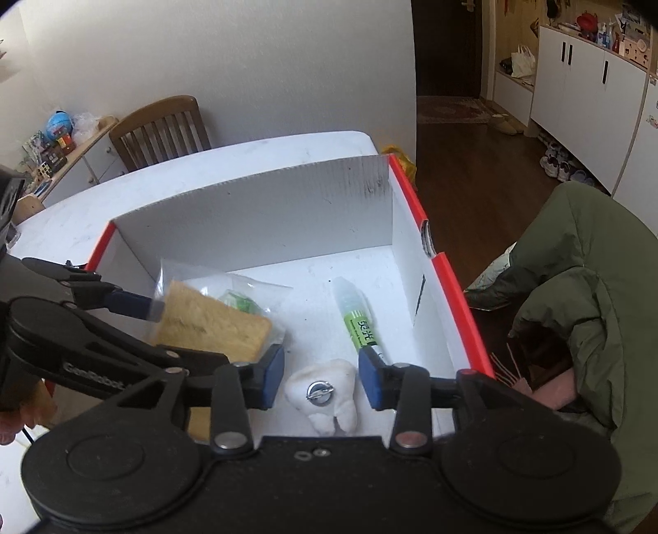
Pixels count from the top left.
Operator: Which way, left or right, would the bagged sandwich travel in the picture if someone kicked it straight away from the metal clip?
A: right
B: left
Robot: B
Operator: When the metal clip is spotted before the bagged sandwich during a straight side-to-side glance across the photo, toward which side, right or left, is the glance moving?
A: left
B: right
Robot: A
